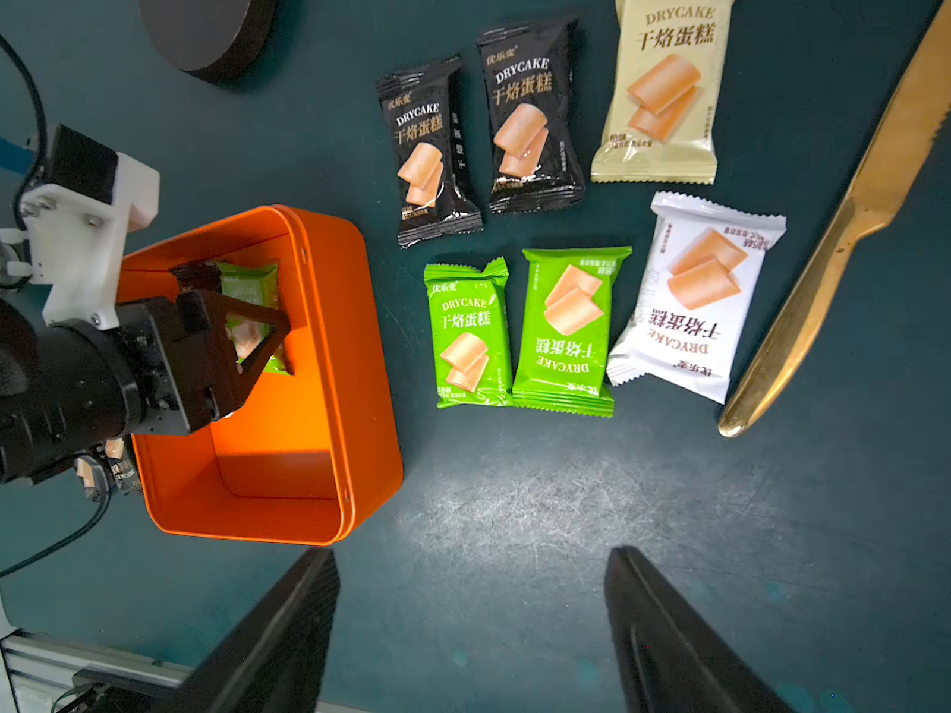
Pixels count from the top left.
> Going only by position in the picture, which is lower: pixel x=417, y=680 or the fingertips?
pixel x=417, y=680
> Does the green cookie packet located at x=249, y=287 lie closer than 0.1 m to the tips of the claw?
no
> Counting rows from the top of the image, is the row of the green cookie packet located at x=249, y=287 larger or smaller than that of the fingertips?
smaller
